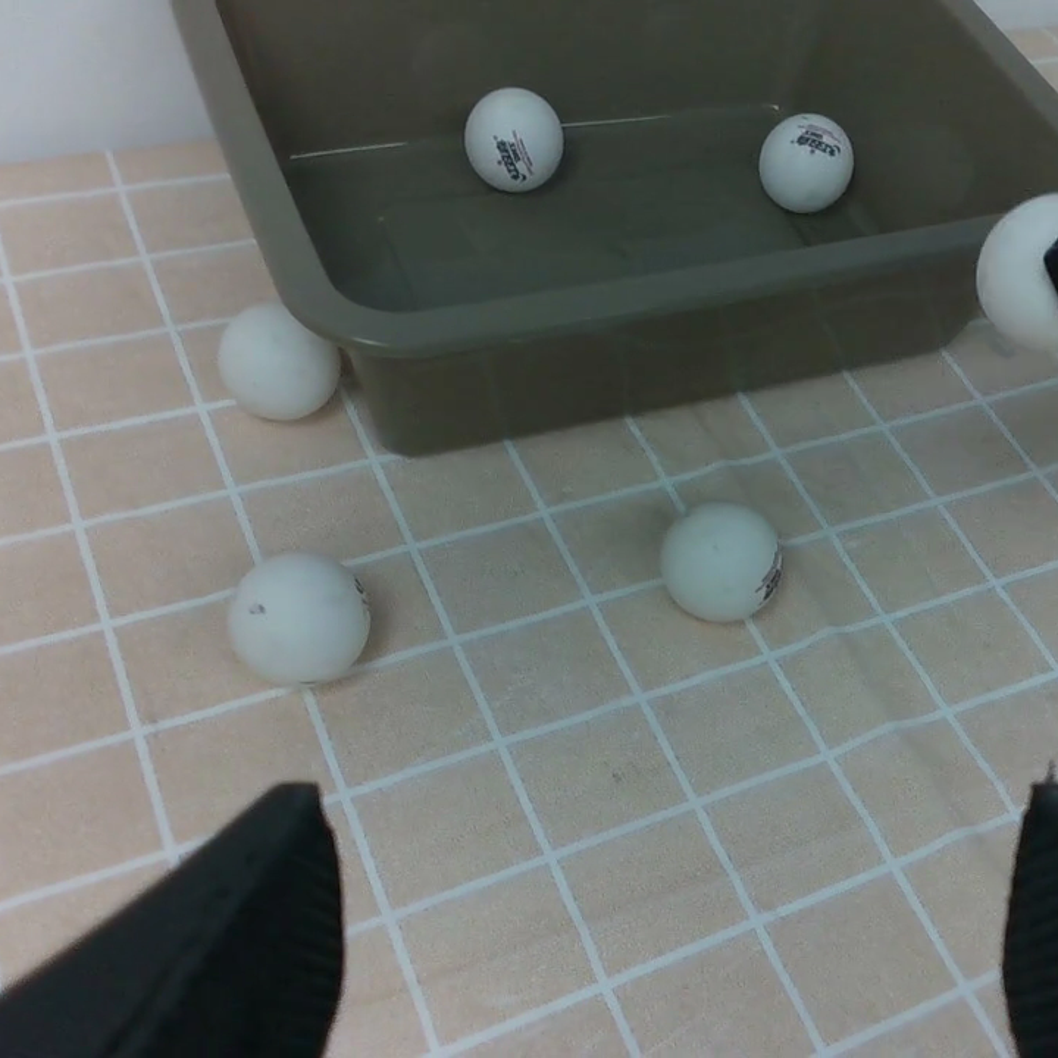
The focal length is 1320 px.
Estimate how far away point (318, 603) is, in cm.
37.8
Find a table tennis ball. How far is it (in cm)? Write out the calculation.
Location: (1016, 268)
Opposite edges: (1015, 341), (1053, 192)
Apparent size = √((1053 − 1015)² + (341 − 192)²) = 154 px
Real size ≈ 3.8 cm
Distance from the camera = focal length × real size ÷ apparent size = 1320 × 3.8 ÷ 154 = 32.6 cm
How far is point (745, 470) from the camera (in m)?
0.490
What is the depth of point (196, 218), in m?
0.518
